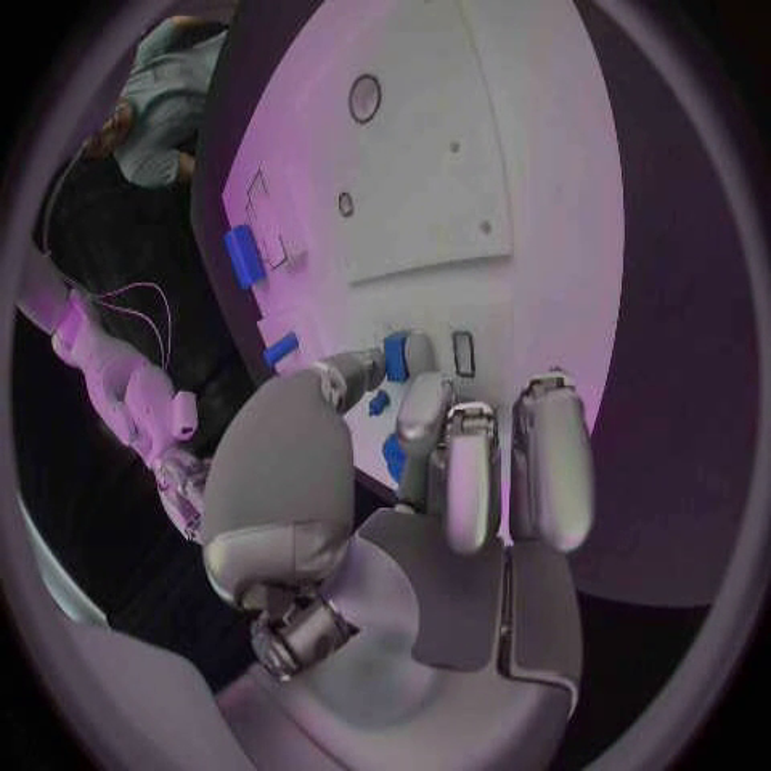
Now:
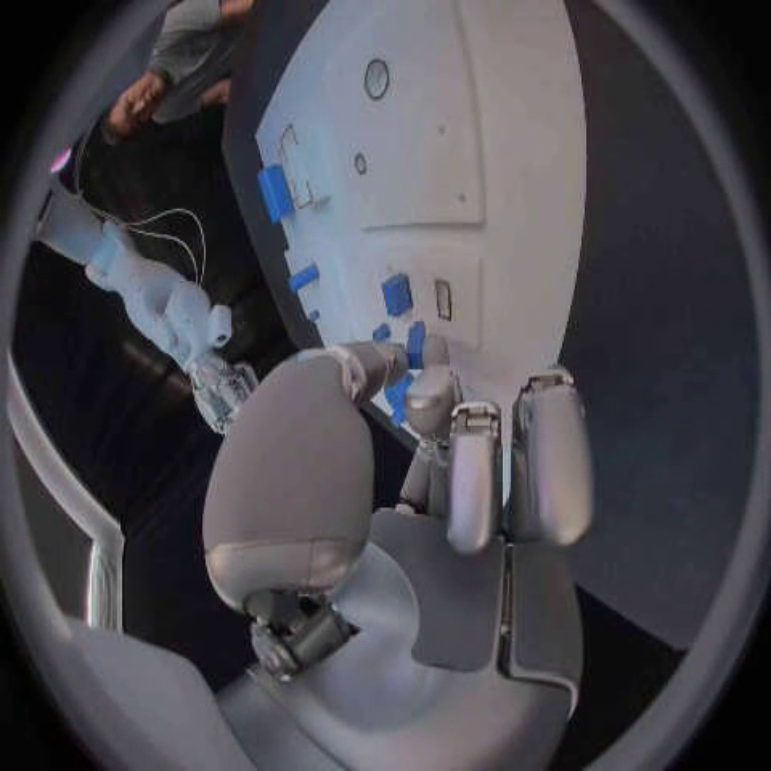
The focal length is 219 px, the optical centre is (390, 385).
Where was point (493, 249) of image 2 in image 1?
[525, 284]
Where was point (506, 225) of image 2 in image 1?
[539, 253]
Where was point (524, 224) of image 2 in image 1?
[559, 248]
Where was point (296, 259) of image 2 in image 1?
[271, 329]
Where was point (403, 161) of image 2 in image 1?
[405, 190]
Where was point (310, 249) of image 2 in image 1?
[287, 315]
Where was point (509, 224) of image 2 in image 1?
[543, 250]
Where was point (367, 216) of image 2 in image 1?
[357, 266]
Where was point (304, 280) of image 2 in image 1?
[282, 351]
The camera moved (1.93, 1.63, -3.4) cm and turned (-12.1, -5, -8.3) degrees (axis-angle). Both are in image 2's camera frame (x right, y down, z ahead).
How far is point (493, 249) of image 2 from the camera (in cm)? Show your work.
Same point in image 1: (525, 284)
Lens distortion: too large to triangulate
Depth by eye ≈ 10.8 cm
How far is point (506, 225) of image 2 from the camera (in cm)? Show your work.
Same point in image 1: (539, 253)
Lens distortion: too large to triangulate
Depth by eye ≈ 9.6 cm
